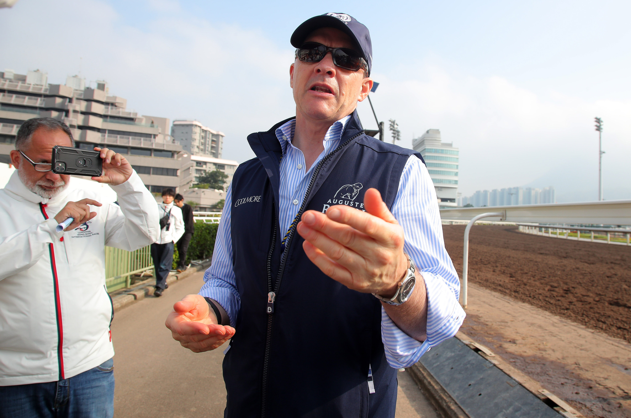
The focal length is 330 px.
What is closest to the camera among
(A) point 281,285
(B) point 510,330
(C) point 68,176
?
(A) point 281,285

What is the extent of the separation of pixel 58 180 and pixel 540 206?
5.57 metres

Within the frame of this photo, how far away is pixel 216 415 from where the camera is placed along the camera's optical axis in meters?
3.42

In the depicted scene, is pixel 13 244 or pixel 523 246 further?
pixel 523 246

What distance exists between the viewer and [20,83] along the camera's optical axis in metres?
72.4

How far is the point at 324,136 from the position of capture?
1.72m

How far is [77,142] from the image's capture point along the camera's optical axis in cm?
6556

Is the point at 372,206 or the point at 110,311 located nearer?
the point at 372,206

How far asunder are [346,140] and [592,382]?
4.31 m

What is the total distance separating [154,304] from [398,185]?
675 centimetres

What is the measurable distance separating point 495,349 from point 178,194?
784 cm

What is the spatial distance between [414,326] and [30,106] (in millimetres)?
91996

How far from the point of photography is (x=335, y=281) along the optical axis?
1.35 meters

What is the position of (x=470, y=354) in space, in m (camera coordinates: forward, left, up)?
(3.88, -1.80, -1.68)

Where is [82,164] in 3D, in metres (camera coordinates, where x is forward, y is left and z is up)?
(2.07, 1.44, 0.28)

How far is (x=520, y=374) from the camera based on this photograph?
3230 millimetres

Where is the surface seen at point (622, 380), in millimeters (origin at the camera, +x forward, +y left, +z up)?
(3859, -3533, -1976)

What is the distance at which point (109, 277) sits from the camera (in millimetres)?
6648

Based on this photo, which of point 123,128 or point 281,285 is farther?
point 123,128

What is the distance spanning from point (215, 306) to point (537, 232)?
40049 millimetres

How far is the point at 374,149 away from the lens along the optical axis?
62.1 inches

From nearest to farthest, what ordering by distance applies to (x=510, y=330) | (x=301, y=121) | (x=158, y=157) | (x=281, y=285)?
(x=281, y=285) < (x=301, y=121) < (x=510, y=330) < (x=158, y=157)

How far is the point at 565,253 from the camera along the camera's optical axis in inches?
682
